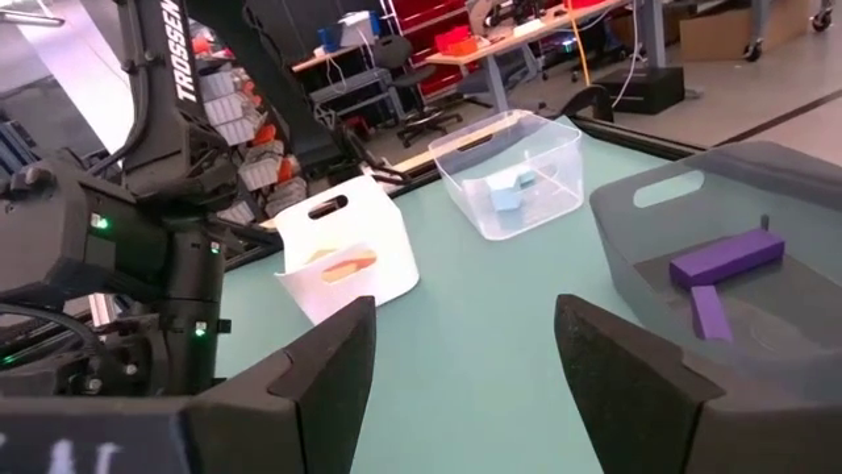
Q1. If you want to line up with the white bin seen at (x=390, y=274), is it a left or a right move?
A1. The side of the gripper that the white bin seen at (x=390, y=274) is on is the left.

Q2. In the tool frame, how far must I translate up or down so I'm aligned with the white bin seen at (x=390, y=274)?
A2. The gripper's vertical error to the white bin seen at (x=390, y=274), expressed in its own frame, is 12.7 centimeters down.

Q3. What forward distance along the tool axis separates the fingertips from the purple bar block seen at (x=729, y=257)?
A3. Ignoring sideways offset, the purple bar block seen at (x=729, y=257) is ahead of the fingertips along the gripper's pointing direction by 19.1 centimeters.

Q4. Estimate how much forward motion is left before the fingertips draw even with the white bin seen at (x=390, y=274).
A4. The approach-axis offset between the TCP and the white bin seen at (x=390, y=274) is 29.1 centimeters.

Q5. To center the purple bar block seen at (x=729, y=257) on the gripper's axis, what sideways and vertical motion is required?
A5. The sideways and vertical offset from the gripper's axis to the purple bar block seen at (x=729, y=257) is 21.5 centimeters right and 6.5 centimeters down.

